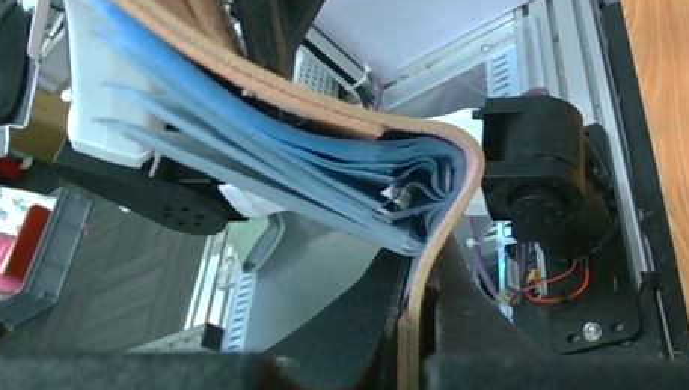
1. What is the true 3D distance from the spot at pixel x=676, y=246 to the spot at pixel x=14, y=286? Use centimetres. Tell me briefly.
Straight-line distance, the spot at pixel x=676, y=246 to the spot at pixel x=14, y=286: 336.7cm.
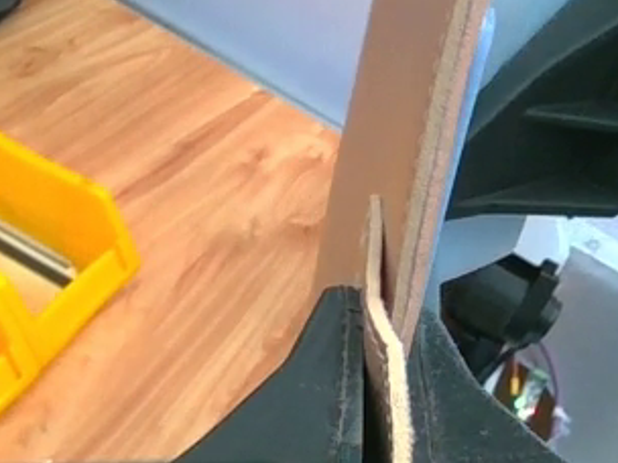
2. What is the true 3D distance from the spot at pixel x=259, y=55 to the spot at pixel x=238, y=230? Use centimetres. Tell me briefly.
Straight-line distance, the spot at pixel x=259, y=55 to the spot at pixel x=238, y=230: 32.4cm.
